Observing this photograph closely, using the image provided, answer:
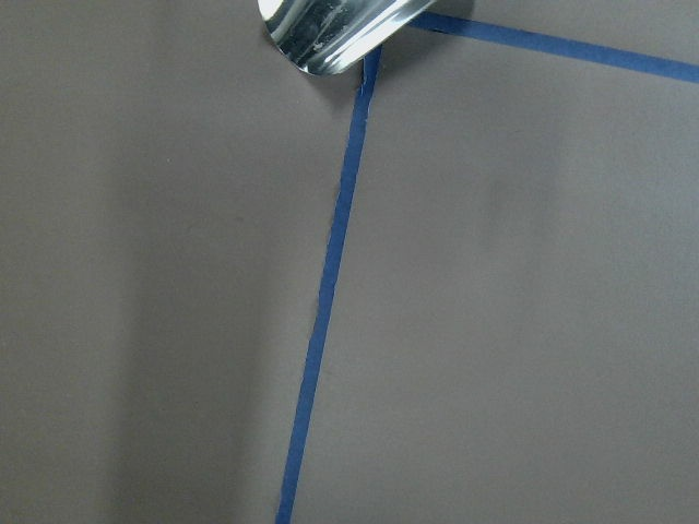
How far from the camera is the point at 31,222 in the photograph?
0.320 m

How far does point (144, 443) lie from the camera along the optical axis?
336mm

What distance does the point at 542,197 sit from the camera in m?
0.315

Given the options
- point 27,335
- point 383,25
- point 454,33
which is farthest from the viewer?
point 27,335

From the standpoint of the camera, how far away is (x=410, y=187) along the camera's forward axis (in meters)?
0.315

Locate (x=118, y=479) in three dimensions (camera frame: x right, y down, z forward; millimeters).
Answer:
(-156, 148, 339)

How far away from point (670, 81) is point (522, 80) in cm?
9.0

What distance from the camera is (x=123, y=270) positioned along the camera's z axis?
0.323 meters

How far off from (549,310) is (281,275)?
0.173m

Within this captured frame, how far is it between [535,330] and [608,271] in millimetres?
59

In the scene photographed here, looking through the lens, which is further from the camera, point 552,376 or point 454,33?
point 552,376

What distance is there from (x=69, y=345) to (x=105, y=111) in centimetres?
15.2

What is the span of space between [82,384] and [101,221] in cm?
10.9

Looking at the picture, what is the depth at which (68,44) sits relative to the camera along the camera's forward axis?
0.306 meters

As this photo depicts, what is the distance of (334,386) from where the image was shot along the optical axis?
1.085 ft

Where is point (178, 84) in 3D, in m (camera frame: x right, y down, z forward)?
(-0.105, -0.108, 0.309)

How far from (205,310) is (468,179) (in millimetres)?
186

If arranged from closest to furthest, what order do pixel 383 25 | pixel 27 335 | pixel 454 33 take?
pixel 383 25
pixel 454 33
pixel 27 335

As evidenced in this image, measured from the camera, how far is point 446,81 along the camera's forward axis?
1.008ft

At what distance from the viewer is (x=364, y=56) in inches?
12.02

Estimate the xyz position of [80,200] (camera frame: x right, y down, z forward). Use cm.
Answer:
(-17.0, -3.8, 31.8)

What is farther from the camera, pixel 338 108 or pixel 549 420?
pixel 549 420

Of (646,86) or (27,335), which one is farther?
(27,335)
